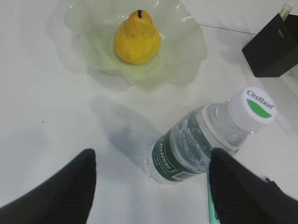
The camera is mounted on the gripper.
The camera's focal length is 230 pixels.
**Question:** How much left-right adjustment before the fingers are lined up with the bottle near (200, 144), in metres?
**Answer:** right: 0.043

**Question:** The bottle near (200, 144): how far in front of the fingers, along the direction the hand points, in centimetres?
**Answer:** 7.8

